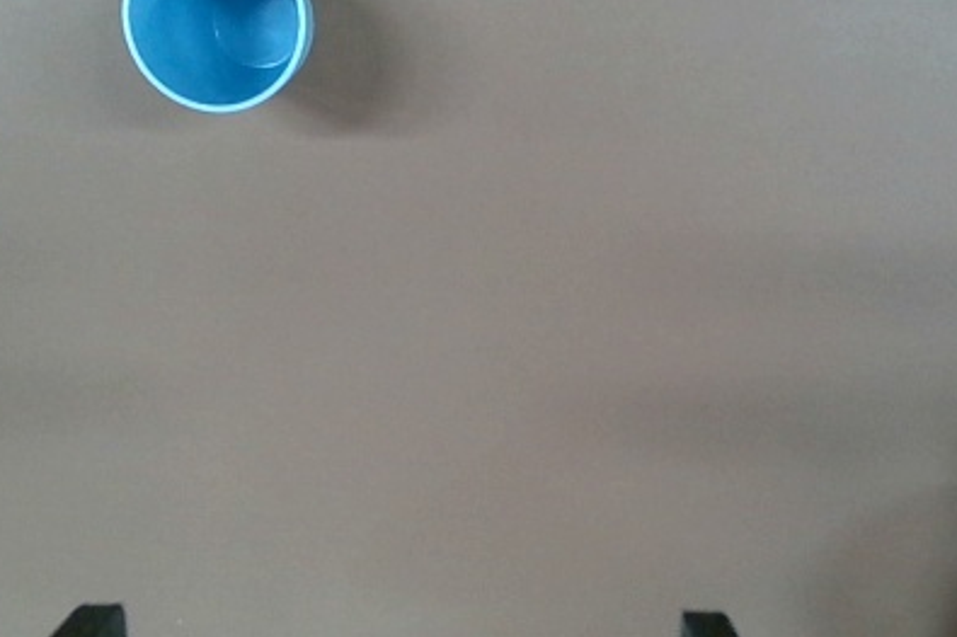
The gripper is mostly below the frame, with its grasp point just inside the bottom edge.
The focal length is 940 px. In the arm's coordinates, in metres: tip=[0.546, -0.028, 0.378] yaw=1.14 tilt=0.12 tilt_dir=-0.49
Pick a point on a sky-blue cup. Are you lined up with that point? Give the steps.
Sky-blue cup: at (216, 8)
Where the gripper would land: (452, 239)
Offset right in the picture ≈ -0.123 m
Offset up in the picture ≈ 0.128 m
Picture right, in the arm's axes = (cos(yaw), sin(yaw)) = (cos(1.14), sin(1.14)) = (0.418, 0.909)
Picture up, in the arm's axes = (-sin(yaw), cos(yaw)) = (-0.909, 0.418)
Move = offset right × picture right + offset up × picture up = -0.123 × (0.418, 0.909) + 0.128 × (-0.909, 0.418) = (-0.168, -0.058) m
Goal = tip + move = (0.546, -0.028) + (-0.168, -0.058) = (0.378, -0.086) m
Length of the move = √((-0.168)² + (-0.058)²) = 0.178 m
Lined up (within 0.02 m)? 0.178 ≥ 0.02, so no
